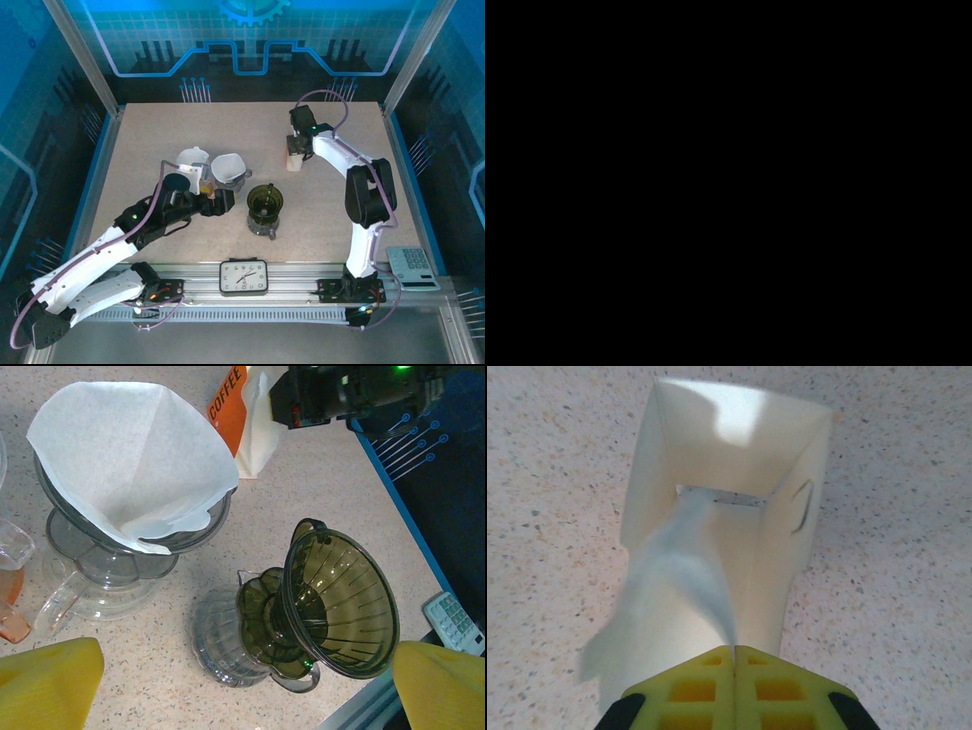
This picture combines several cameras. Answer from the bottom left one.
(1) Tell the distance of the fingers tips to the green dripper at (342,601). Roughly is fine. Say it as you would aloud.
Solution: one hundred seventy-seven millimetres
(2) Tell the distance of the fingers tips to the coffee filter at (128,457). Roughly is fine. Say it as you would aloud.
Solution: one hundred fifty-three millimetres
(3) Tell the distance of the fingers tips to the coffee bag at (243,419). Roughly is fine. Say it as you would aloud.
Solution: three hundred seventy-one millimetres
